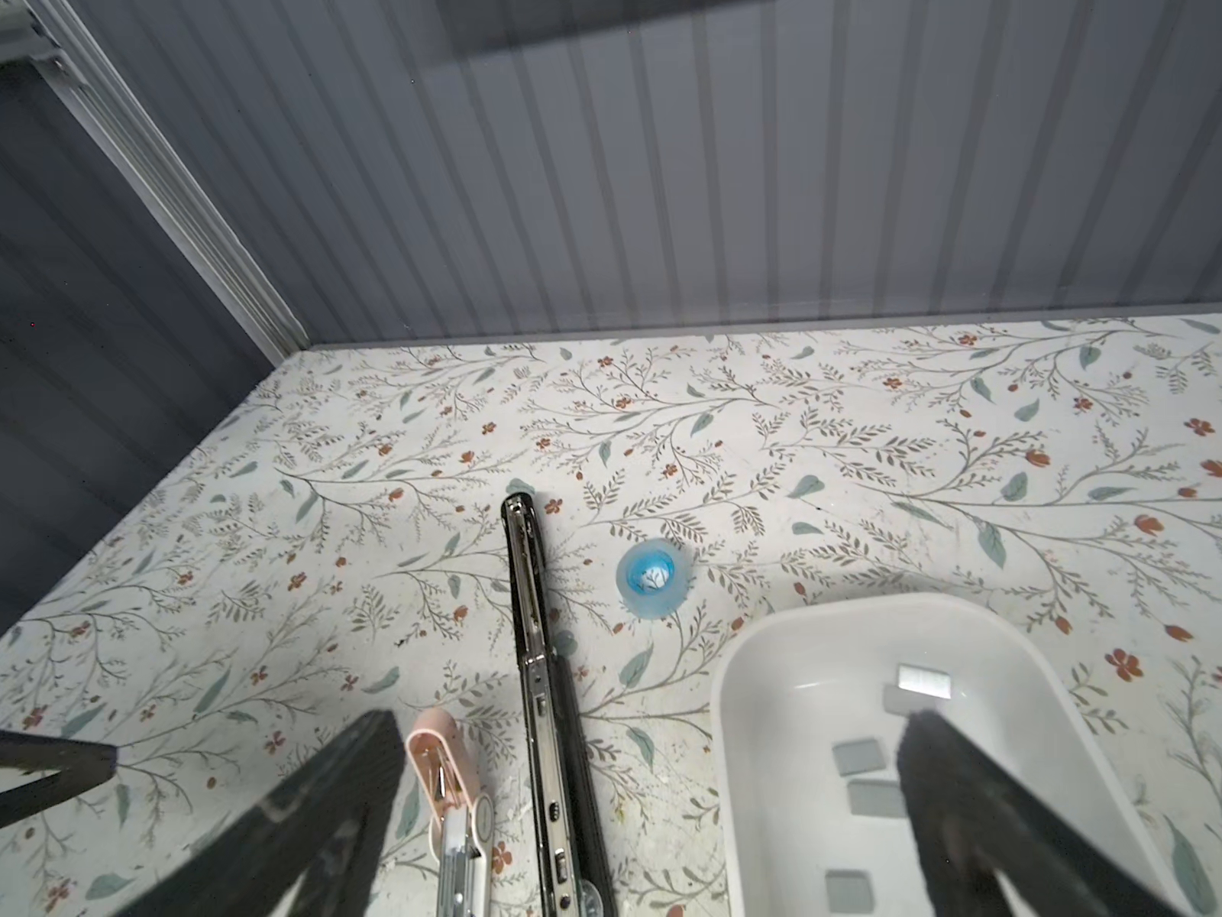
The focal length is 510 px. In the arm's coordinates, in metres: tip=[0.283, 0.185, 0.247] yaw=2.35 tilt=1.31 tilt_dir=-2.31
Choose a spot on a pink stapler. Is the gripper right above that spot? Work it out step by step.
Pink stapler: pixel (461, 823)
Going straight down, the gripper lands: below the picture
Offset right in the picture ≈ -0.147 m
Offset up in the picture ≈ 0.046 m
Picture right, in the arm's axes = (cos(yaw), sin(yaw)) = (cos(2.35), sin(2.35)) = (-0.703, 0.711)
Picture up, in the arm's axes = (-sin(yaw), cos(yaw)) = (-0.711, -0.703)
Move = offset right * picture right + offset up * picture up = -0.147 * (-0.703, 0.711) + 0.046 * (-0.711, -0.703) = (0.071, -0.137) m
Goal = tip + move = (0.283, 0.185) + (0.071, -0.137) = (0.354, 0.048) m
Length of the move = sqrt(0.071^2 + (-0.137)^2) = 0.154 m
Lined up (within 0.02 m)? 0.154 >= 0.02, so no
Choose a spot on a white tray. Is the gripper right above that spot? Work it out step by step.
White tray: pixel (803, 676)
Going straight down, the gripper lands: below the picture
Offset right in the picture ≈ 0.054 m
Offset up in the picture ≈ 0.104 m
Picture right, in the arm's axes = (cos(yaw), sin(yaw)) = (cos(2.35), sin(2.35)) = (-0.703, 0.711)
Picture up, in the arm's axes = (-sin(yaw), cos(yaw)) = (-0.711, -0.703)
Move = offset right * picture right + offset up * picture up = 0.054 * (-0.703, 0.711) + 0.104 * (-0.711, -0.703) = (-0.112, -0.035) m
Goal = tip + move = (0.283, 0.185) + (-0.112, -0.035) = (0.171, 0.150) m
Length of the move = sqrt((-0.112)^2 + (-0.035)^2) = 0.117 m
Lined up (within 0.02 m)? 0.117 >= 0.02, so no
